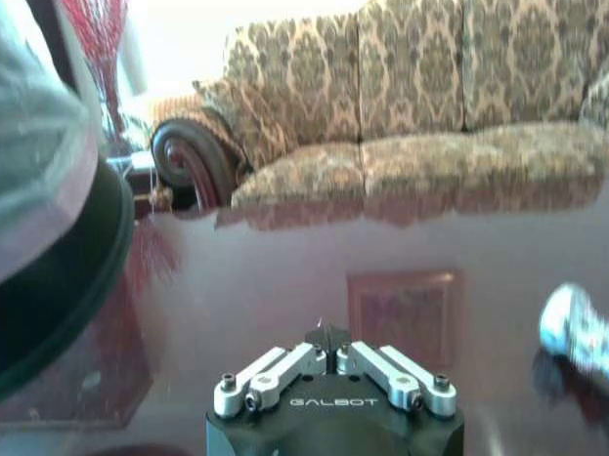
From where this photo was taken, how far away is the point at [169, 176]? Answer: The point at [169, 176] sits about 53.5 in away.
distance the point at [157, 416] and the point at [381, 233] Answer: It comes to 18.4 in.
Is the point at [276, 269] less than 12 in from the camera? Answer: No
At what distance from the camera does the point at [157, 416] appear? Answer: I'd say 13.6 in.
How far back from the lens is the point at [97, 425]? Answer: 13.6 in.
